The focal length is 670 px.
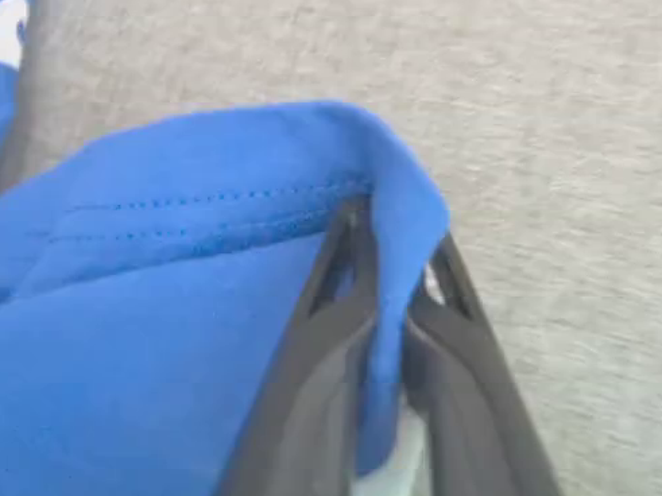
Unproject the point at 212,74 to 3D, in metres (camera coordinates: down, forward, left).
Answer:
(-0.041, 0.156, 0.028)

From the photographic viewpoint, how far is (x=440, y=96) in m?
0.15

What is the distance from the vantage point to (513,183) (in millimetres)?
148

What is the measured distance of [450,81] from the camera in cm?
15.2

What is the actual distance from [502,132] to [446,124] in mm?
13

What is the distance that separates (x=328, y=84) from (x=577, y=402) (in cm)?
8.8

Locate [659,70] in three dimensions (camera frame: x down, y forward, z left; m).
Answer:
(-0.042, 0.150, -0.078)

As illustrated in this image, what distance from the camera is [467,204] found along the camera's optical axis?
148mm

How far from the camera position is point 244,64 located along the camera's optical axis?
0.16 metres

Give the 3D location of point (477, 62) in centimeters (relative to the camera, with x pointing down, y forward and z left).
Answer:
(-4.4, 15.3, -3.5)

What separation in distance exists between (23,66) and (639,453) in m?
0.16

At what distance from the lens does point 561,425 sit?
0.463 ft

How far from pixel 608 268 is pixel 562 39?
0.181ft

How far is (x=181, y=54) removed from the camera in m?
0.16

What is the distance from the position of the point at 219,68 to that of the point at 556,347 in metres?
0.10

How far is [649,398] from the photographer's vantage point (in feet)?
0.46

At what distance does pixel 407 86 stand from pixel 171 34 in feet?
0.19

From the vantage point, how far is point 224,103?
155 millimetres
